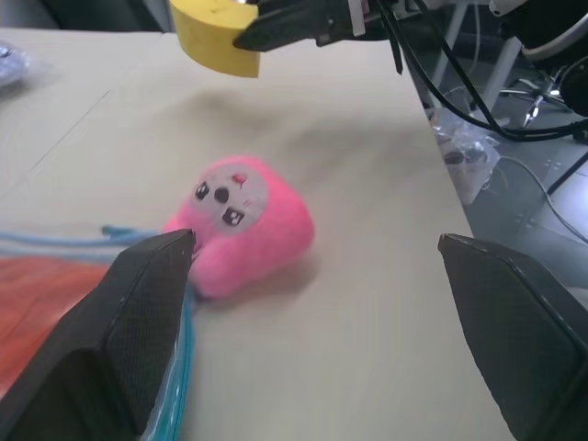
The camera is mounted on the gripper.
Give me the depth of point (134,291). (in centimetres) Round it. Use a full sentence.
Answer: The distance from the camera to point (134,291) is 6 centimetres.
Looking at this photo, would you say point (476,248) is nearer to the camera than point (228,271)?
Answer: yes
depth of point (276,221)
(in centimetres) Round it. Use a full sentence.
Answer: From the lens, point (276,221) is about 21 centimetres away.
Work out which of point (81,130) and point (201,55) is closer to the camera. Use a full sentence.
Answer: In this photo, of point (81,130) and point (201,55), the one closer to the camera is point (201,55).
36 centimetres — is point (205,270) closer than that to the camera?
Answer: yes
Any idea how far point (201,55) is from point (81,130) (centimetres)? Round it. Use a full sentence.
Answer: The distance from point (201,55) to point (81,130) is 18 centimetres.
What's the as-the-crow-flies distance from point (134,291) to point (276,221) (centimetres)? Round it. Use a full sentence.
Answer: Measured point to point, point (134,291) and point (276,221) are 15 centimetres apart.
